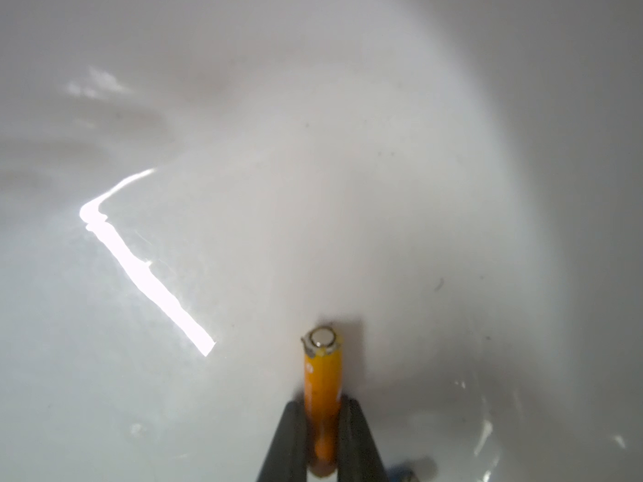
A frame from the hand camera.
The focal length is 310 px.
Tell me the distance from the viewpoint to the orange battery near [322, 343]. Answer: I'd say 7.9 centimetres.
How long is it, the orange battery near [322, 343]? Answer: Best guess, 4.2 centimetres.
